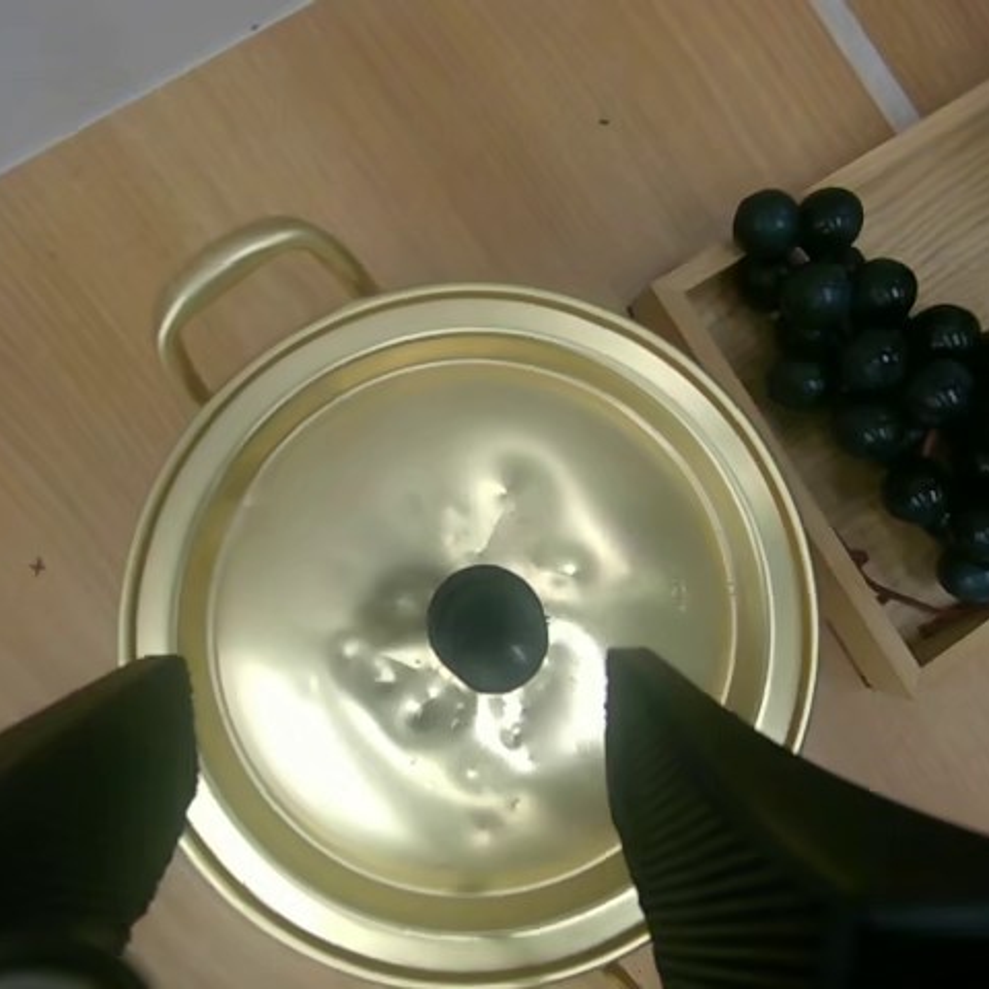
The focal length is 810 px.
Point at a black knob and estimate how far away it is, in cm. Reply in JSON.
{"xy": [485, 617], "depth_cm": 17.4}
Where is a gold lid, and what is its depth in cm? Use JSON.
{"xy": [406, 823], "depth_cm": 19.7}
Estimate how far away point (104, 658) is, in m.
0.260
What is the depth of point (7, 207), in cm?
26.5
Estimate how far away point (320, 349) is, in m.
0.196
